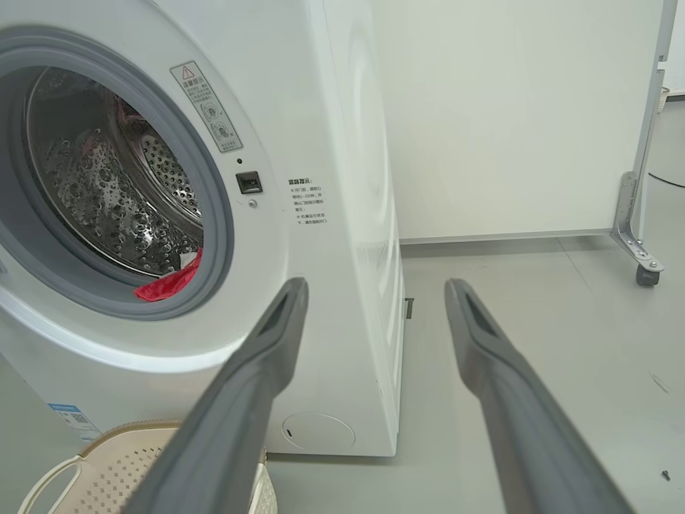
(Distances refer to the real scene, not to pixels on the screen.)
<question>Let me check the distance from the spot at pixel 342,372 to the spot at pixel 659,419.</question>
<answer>0.473m.</answer>
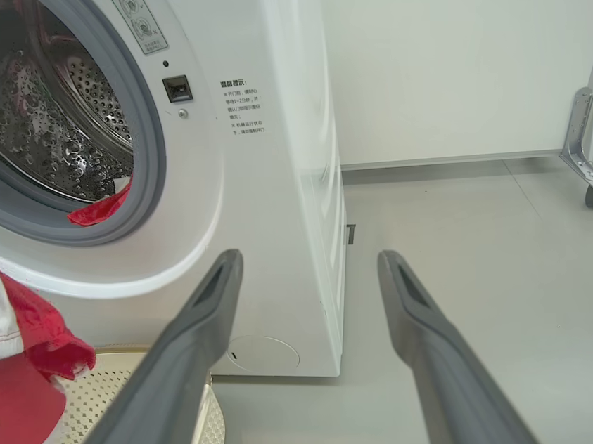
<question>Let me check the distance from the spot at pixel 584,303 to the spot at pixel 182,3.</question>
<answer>0.666m.</answer>
